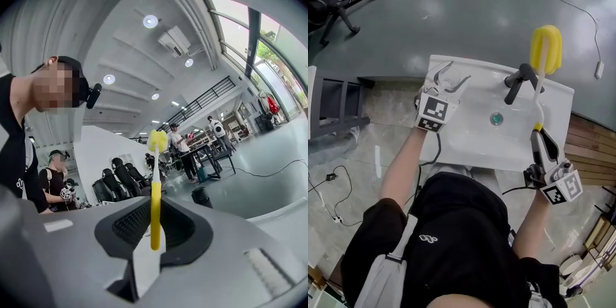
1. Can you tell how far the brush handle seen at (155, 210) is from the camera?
0.10 m
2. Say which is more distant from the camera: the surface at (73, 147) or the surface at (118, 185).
The surface at (73, 147)
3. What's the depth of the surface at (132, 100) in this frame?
6.27 m
